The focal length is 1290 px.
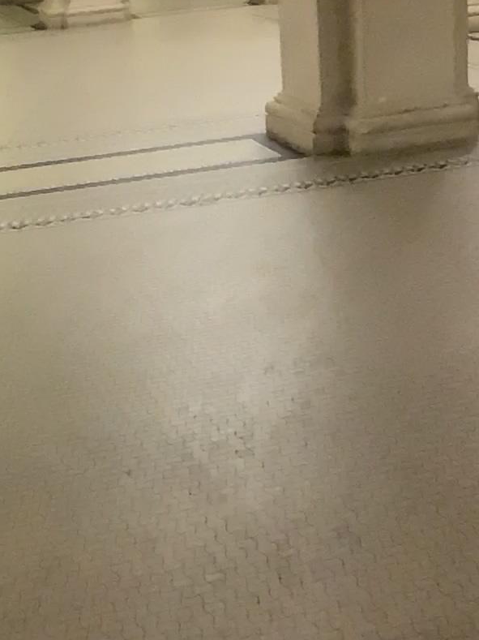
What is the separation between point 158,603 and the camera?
117 inches

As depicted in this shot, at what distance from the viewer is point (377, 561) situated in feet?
10.2

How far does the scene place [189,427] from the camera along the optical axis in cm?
389

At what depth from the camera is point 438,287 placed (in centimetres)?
493

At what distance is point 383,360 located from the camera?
4.29m

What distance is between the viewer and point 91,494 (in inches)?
138
